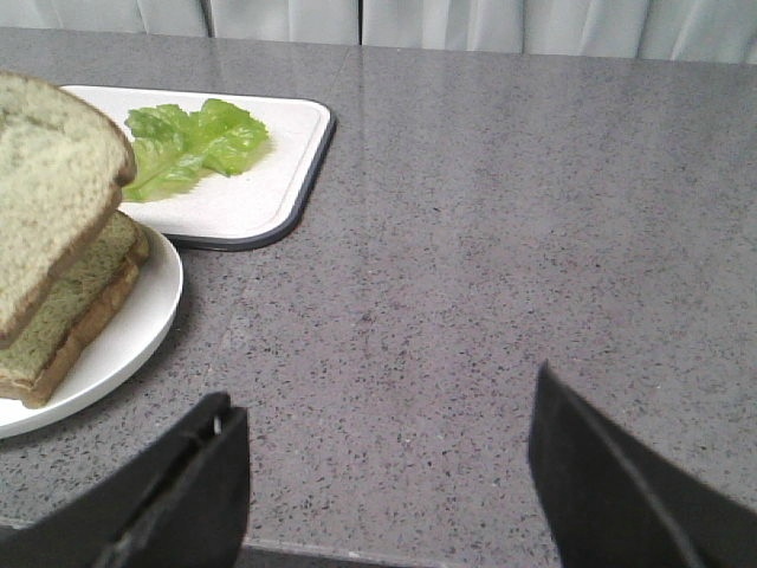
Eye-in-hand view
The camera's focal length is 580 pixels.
Tell me the sideways offset of the slice at 92,289 relative to the end effector. In cm, please. Roughly is fine. Answer: 17 cm left.
Is the plate at 133,336 to the gripper's left or to its right? Answer: Left.
For pointing straight at the bread at 66,160, is the needed shift up or down in the camera frame? Answer: Up.
How far into the scene is the slice at 92,289, counting from the camera, in cm? Roughly is fine. Answer: Approx. 34 cm.
In a straight line, how far is the lettuce at 182,147 from the fingertips, in cm? Roughly is fine. Answer: Approx. 43 cm.
